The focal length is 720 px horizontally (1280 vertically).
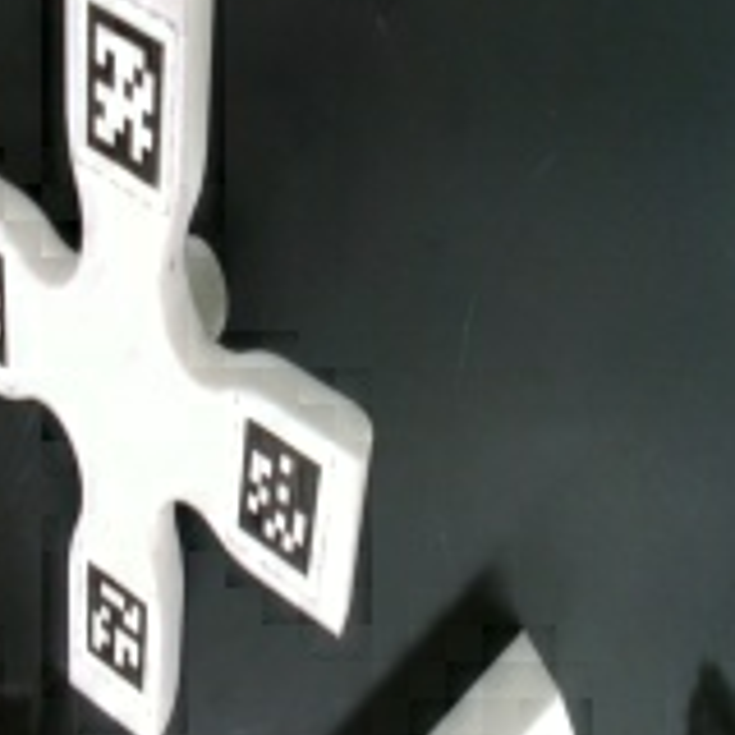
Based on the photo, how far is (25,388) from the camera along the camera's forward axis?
0.194 m

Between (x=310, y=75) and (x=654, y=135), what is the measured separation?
0.113 m

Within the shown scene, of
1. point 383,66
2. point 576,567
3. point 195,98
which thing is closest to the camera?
point 195,98

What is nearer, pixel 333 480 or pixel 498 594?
pixel 333 480

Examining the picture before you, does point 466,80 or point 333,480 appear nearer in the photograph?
point 333,480

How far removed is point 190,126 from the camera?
6.45 inches

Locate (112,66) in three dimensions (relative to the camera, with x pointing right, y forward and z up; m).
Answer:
(-0.057, 0.162, 0.038)

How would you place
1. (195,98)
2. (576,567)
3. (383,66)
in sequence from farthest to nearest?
(576,567) → (383,66) → (195,98)

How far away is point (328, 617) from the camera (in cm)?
17.8

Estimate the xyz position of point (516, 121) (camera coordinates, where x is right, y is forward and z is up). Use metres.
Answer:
(0.047, 0.233, 0.044)

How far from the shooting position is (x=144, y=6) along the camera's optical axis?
15.6 cm

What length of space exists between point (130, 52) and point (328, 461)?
0.223 feet

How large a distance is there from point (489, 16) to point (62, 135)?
131 millimetres

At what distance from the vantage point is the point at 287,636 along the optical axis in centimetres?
23.5

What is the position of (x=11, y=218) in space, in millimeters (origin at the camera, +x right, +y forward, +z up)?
(-94, 189, 22)

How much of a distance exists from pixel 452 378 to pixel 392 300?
2.5 centimetres

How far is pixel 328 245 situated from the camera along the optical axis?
0.744ft

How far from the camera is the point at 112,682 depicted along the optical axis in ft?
0.694

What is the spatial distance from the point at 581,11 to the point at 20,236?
0.171 m

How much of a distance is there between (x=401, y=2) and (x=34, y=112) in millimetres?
111

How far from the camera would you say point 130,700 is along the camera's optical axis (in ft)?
0.692

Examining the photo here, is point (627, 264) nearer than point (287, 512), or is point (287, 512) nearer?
point (287, 512)

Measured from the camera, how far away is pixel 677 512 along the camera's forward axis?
0.831 ft
